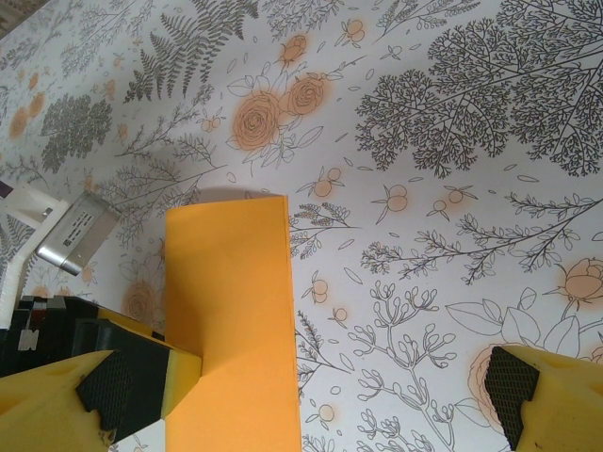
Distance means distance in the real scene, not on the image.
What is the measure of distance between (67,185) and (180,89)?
166mm

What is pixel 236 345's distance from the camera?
0.232 metres

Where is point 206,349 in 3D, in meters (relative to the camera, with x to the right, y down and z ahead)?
(-0.064, 0.081, 0.240)

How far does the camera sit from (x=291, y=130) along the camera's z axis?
24.7 cm

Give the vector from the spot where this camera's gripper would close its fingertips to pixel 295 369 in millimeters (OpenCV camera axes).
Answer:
(-6, 49, 123)

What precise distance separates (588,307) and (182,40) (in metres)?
0.343

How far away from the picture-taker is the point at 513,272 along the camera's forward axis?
0.564 feet

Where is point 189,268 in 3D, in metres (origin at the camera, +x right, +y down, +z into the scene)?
(-0.079, 0.030, 0.255)

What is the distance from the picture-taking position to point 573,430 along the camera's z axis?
0.218 feet

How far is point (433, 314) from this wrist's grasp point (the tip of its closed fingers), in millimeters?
113

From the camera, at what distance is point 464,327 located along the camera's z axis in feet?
0.585

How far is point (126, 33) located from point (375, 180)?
0.313 metres

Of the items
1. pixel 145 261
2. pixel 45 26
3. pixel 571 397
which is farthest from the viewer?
pixel 45 26

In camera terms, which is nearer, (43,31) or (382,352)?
(382,352)

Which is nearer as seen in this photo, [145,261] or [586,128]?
[586,128]

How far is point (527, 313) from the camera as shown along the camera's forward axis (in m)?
0.167

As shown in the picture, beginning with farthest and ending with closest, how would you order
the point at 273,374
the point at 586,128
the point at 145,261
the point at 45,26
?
the point at 45,26 → the point at 145,261 → the point at 273,374 → the point at 586,128

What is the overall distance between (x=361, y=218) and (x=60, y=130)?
14.24 inches

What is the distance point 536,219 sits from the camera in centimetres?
17.1

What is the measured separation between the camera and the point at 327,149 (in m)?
0.231

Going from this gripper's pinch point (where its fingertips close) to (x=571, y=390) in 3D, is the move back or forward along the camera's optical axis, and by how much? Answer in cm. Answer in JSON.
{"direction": "back", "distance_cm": 2.6}

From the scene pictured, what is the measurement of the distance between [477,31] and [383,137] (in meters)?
0.074

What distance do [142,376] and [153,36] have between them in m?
0.303

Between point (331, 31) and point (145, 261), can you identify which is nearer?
point (331, 31)

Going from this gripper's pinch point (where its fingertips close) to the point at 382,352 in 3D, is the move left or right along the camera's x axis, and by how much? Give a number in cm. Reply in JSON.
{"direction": "right", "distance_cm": 4.0}

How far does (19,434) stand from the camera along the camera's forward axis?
0.197ft

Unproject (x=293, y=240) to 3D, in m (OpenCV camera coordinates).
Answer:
(-0.007, 0.009, 0.232)
